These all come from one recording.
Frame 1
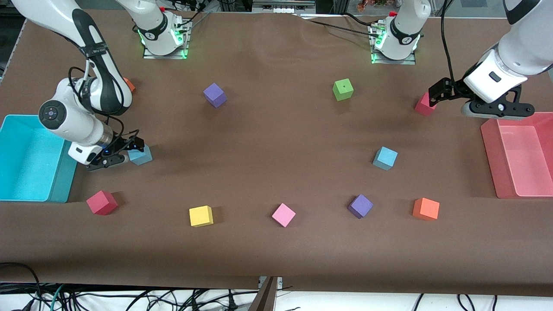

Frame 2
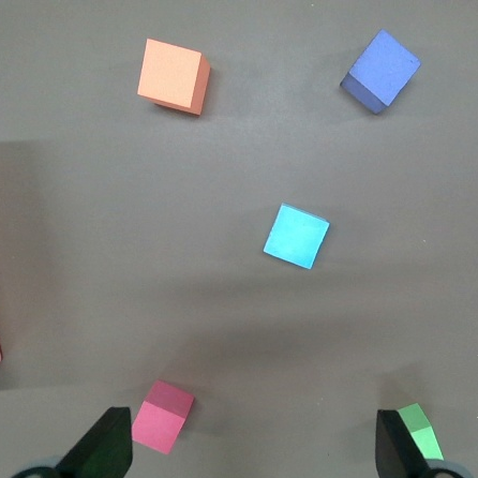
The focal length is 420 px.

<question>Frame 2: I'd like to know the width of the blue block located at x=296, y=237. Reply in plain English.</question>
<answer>Side to side, the width of the blue block located at x=296, y=237 is about 5.9 centimetres.</answer>
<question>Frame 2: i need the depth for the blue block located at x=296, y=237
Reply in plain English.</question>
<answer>Measured from the camera, the blue block located at x=296, y=237 is 49.0 centimetres away.</answer>
